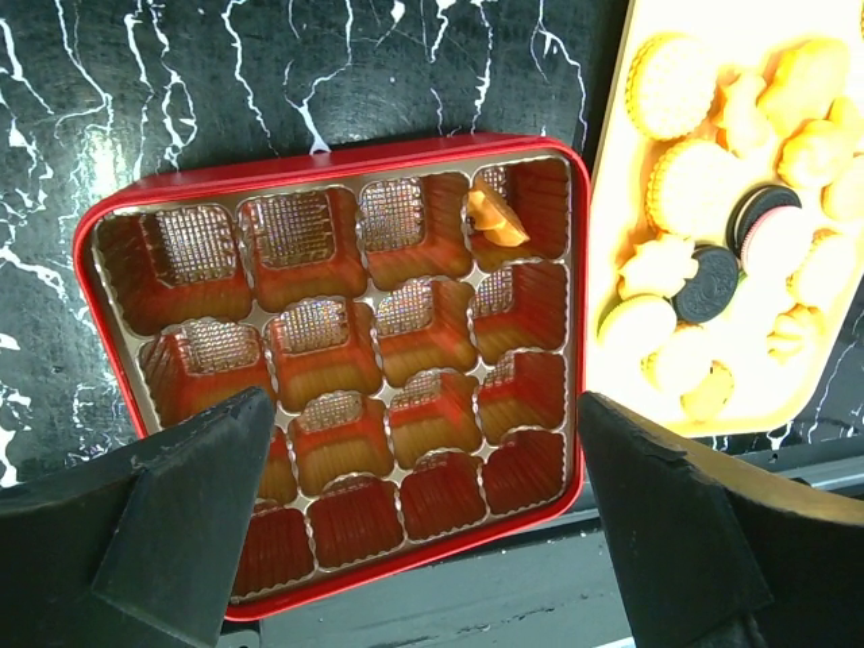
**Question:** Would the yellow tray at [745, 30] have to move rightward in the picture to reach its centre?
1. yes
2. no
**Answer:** 2.

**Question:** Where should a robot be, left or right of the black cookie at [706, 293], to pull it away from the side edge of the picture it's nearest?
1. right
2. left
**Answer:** 2.

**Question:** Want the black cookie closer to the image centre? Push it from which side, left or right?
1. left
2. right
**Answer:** 2.

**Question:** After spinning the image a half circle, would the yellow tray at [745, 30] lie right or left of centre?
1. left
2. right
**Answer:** 1.

